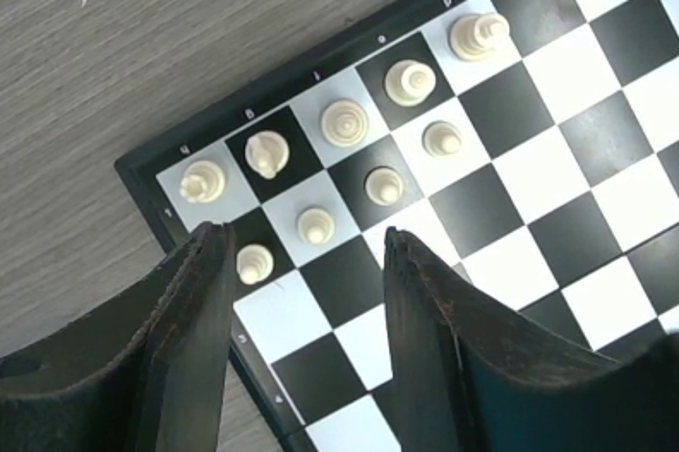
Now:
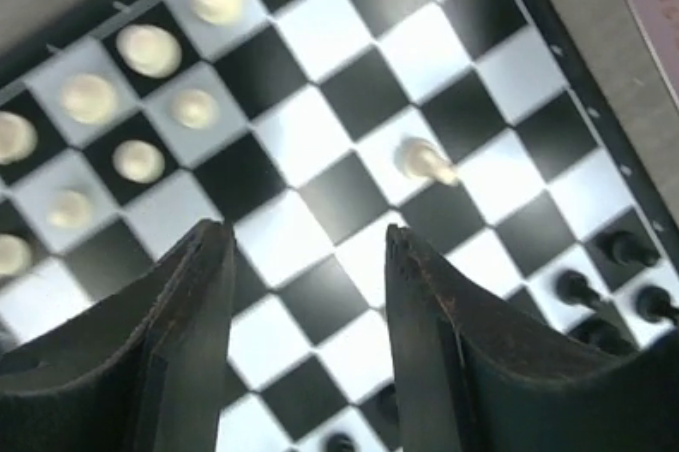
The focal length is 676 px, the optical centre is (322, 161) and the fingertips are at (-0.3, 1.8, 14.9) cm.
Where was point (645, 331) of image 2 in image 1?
out of view
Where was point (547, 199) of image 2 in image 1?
out of view
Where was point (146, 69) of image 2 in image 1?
[399, 98]
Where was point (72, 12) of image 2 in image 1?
[332, 41]
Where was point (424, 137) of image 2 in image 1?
[661, 187]
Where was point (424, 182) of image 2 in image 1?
[657, 231]
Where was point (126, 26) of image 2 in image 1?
[384, 57]
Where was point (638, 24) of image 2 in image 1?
out of view
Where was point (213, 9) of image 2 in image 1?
[469, 46]
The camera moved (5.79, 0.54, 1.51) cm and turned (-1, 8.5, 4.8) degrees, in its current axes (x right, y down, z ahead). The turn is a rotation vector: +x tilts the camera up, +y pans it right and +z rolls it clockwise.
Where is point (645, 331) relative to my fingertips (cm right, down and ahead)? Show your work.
Match in image 1: out of view, so can't triangulate
Depth ≈ 31.5 cm
Right of the camera ≈ 15.2 cm
Down from the camera ≈ 8.0 cm
From the fingertips = (right, down, depth) − fingertips = (15.2, 8.0, 31.5) − (-0.3, 1.8, 14.9) = (15.5, 6.2, 16.6) cm
Between the fingers? no
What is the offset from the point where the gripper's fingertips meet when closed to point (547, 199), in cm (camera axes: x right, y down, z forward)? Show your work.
Match in image 1: out of view, so can't triangulate
Depth ≈ 30.2 cm
Right of the camera = (x − centre x) × depth ÷ focal length = (547 − 322) × 30.2 ÷ 676 = 10.1 cm
Down from the camera = (y − centre y) × depth ÷ focal length = (199 − 161) × 30.2 ÷ 676 = 1.7 cm
From the fingertips = (right, down, depth) − fingertips = (10.1, 1.7, 30.2) − (-0.3, 1.8, 14.9) = (10.4, -0.1, 15.3) cm
Between the fingers? no
